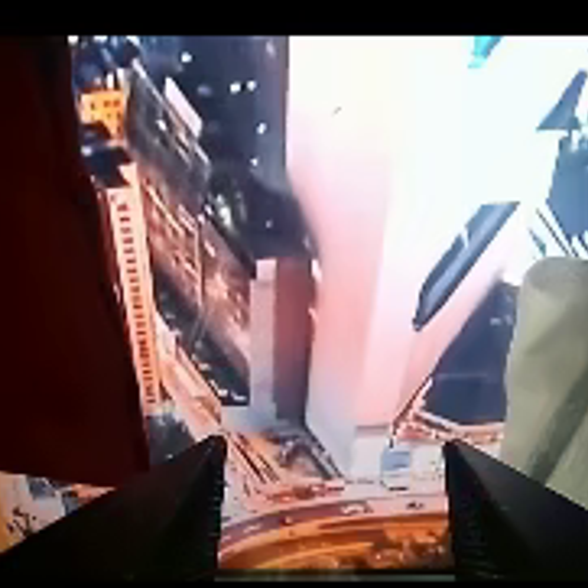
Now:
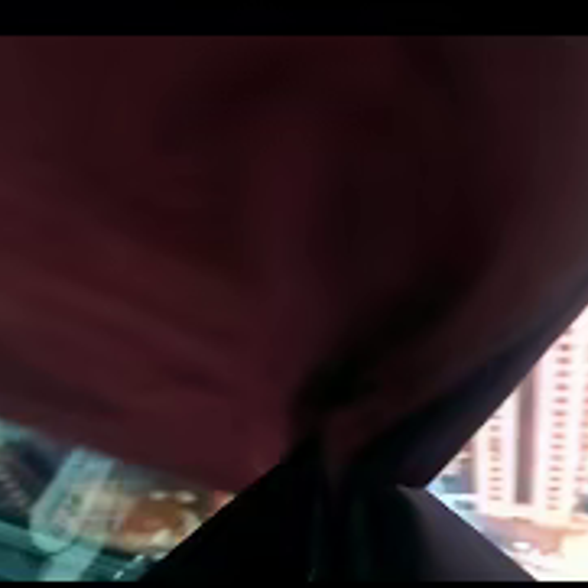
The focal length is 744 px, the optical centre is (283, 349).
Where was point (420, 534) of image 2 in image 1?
on the gripper
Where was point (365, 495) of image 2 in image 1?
on the gripper
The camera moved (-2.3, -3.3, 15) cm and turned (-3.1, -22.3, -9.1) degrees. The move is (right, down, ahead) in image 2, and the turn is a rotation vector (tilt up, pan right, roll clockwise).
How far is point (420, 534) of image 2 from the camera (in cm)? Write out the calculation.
In image 1: it moves with the camera, so can't triangulate
Depth by eye ≈ 11.2 cm
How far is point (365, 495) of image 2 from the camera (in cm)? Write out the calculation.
In image 1: it moves with the camera, so can't triangulate
Depth by eye ≈ 13.0 cm
